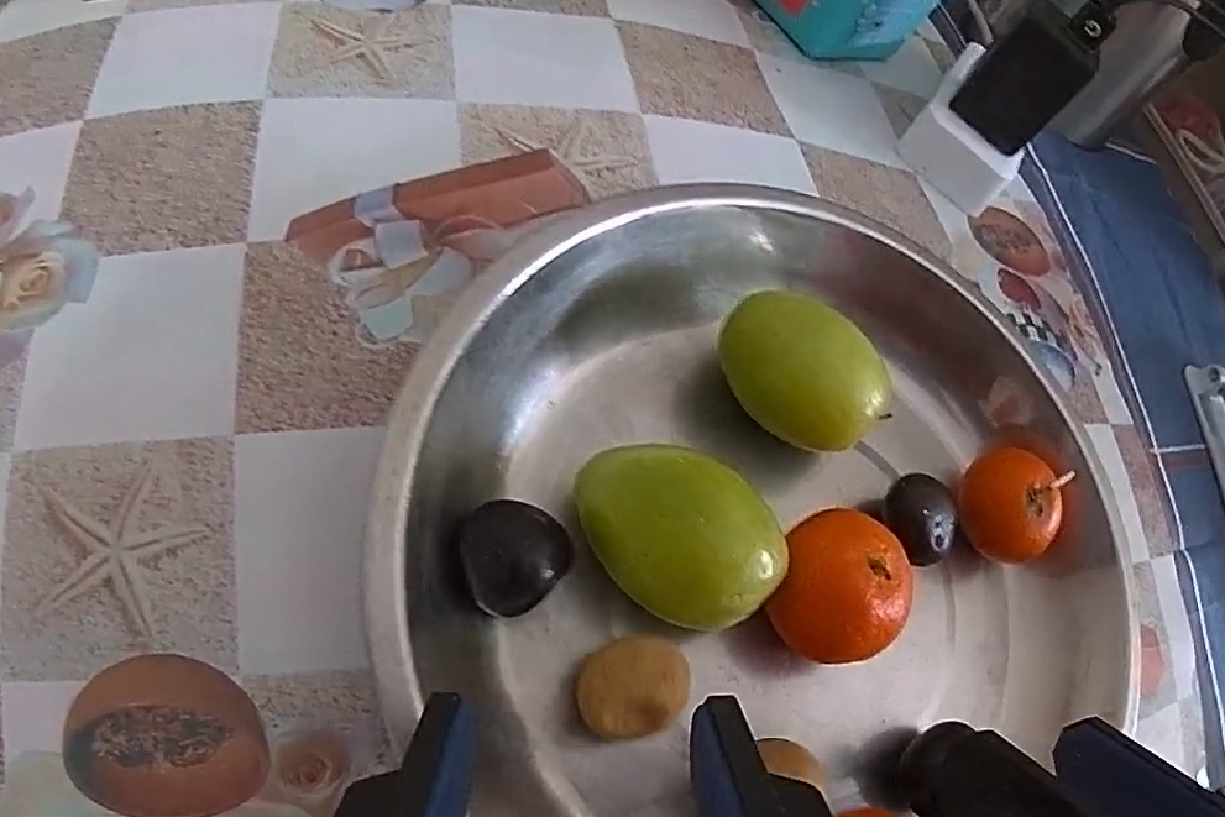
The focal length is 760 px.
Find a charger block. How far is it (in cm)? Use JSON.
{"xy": [1020, 84], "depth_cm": 23.5}
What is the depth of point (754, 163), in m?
0.26
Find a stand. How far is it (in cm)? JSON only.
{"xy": [1223, 452], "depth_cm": 29.1}
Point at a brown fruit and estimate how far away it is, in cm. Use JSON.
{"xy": [633, 690], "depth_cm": 16.7}
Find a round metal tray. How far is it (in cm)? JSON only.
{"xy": [637, 338], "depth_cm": 21.4}
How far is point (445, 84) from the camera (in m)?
0.23
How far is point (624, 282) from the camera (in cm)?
20.4
